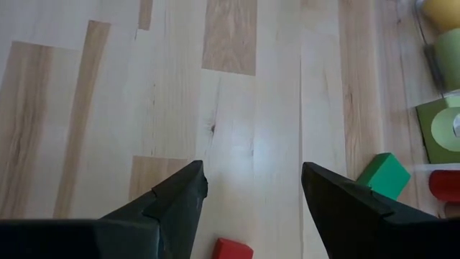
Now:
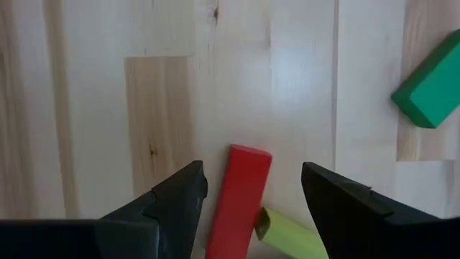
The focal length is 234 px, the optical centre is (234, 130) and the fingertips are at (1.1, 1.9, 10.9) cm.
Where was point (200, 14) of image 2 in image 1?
[201, 128]
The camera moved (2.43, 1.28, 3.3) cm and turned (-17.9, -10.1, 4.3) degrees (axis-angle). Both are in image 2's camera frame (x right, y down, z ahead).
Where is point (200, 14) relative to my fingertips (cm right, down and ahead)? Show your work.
Match in image 1: (201, 128)
Lens distortion: small
With the camera's turn undone = (201, 128) rotated by (17.9, 10.1, -4.3) degrees = (239, 54)
Parallax in y = 54 - 14 = 40 px
Pixels from centre = 54 - 130 = -76 px
Depth = (focal length × move down - pixels from centre × move ahead) / parallax = (234 × 1.28 - (-76) × 3.3) / 40 = (299.52 - (-250.8)) / 40 = 550.32 / 40 = 13.8 cm
Right of the camera = (x - centre x) × depth / focal length = (200 - 234) × 13.8 / 234 = -2.0 cm
Down from the camera = (y - centre y) × depth / focal length = (14 - 130) × 13.8 / 234 = -6.8 cm
From the fingertips = (right, down, depth) - fingertips = (-2.0, -6.8, 13.8) - (1.1, 1.9, 10.9) = (-3.1, -8.7, 2.9) cm
Between the fingers? no
